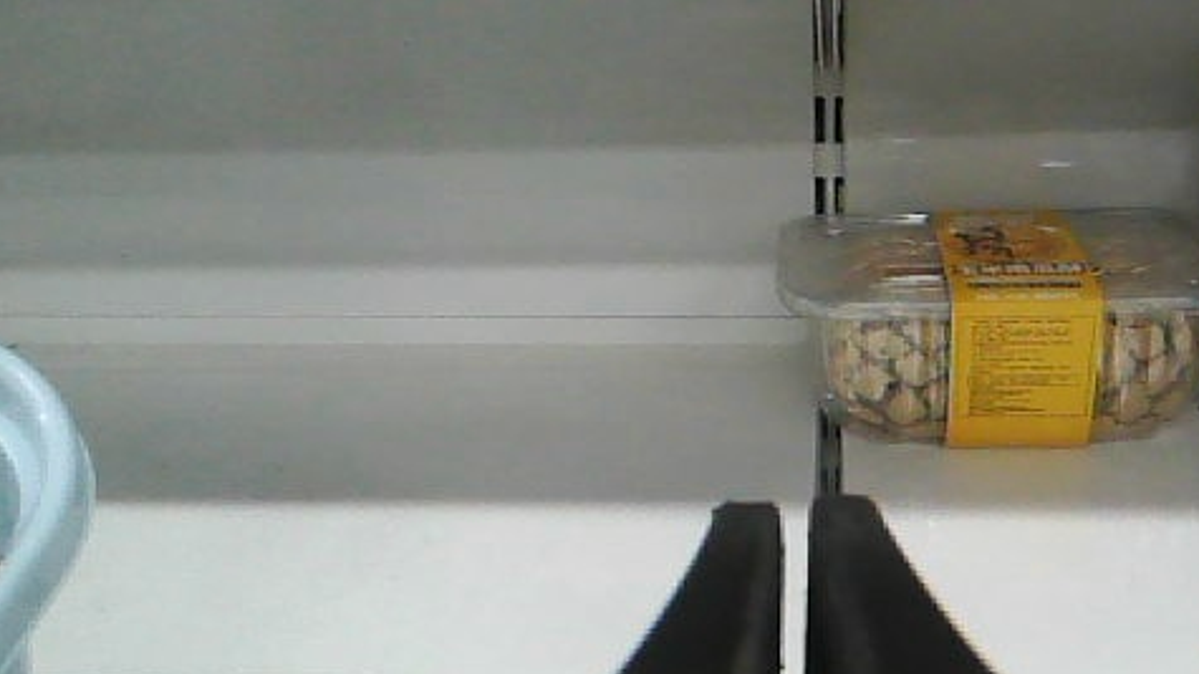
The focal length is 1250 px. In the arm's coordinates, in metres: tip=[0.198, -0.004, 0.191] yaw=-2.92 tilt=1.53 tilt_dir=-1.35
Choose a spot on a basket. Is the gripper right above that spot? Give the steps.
Basket: pixel (34, 453)
Where the gripper would land: below the image
Error right in the image ≈ -0.183 m
Error up in the image ≈ 0.167 m
Image right, in the arm's axes = (cos(yaw), sin(yaw)) = (cos(-2.92), sin(-2.92)) = (-0.976, -0.220)
Image up, in the arm's axes = (-sin(yaw), cos(yaw)) = (0.220, -0.976)
Move = error right × image right + error up × image up = -0.183 × (-0.976, -0.220) + 0.167 × (0.220, -0.976) = (0.215, -0.123) m
New position = tip + move = (0.198, -0.004) + (0.215, -0.123) = (0.413, -0.127) m
Distance to move = √(0.215² + (-0.123)²) = 0.248 m
Lined up (within 0.02 m)? 0.248 ≥ 0.02, so no
